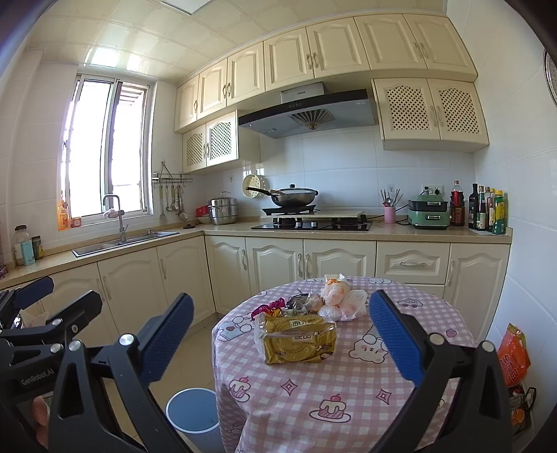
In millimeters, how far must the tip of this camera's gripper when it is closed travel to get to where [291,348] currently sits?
248

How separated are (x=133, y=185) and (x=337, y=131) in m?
1.89

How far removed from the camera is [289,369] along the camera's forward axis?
0.30 meters

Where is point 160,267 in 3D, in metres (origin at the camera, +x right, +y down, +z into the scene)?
(-0.777, 0.223, 1.224)

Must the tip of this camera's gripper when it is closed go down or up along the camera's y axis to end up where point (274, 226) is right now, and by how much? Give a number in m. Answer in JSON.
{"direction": "up", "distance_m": 0.081}

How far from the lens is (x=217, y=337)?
0.41 m

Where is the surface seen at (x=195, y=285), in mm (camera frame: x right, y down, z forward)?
(-642, 392, 1491)

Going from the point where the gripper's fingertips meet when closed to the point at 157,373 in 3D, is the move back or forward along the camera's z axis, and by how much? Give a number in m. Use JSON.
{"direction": "back", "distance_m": 0.065}

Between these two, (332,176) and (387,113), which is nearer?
(387,113)

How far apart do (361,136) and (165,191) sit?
179.4 centimetres

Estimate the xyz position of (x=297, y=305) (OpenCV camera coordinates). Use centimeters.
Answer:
(4.0, 17.3, 49.8)

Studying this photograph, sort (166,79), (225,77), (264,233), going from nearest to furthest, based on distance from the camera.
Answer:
(264,233)
(225,77)
(166,79)

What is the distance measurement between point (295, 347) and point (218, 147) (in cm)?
177.7

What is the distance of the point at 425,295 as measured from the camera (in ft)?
1.56

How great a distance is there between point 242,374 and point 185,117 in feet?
7.10

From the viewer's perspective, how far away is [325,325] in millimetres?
345

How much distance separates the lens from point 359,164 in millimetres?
1496

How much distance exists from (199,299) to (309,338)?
1.43 m

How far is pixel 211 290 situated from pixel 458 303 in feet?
5.71

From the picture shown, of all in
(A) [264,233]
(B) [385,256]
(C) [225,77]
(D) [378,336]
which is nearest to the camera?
(D) [378,336]

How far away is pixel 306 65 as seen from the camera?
1.11m

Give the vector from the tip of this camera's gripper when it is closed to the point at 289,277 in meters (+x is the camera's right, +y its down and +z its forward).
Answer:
(0.053, 0.234, 1.155)

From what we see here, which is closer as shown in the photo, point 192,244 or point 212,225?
point 192,244

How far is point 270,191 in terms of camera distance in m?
1.42

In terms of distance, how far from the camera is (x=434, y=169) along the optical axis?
4.000ft

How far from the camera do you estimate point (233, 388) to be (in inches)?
10.45
